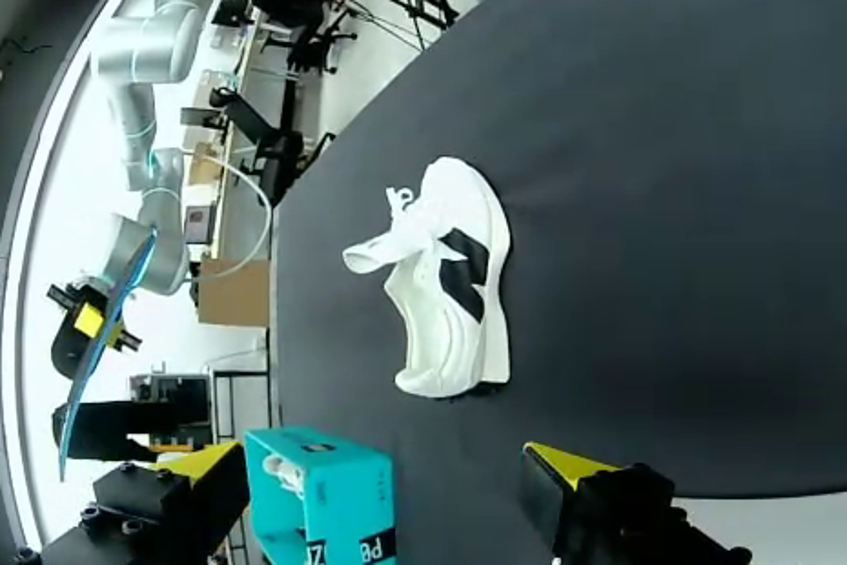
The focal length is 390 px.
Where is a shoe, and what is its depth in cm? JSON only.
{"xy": [447, 241], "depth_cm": 41.5}
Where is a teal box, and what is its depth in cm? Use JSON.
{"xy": [334, 533], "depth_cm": 51.1}
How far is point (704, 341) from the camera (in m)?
0.23
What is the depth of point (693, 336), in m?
0.24
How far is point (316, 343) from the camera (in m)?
0.87
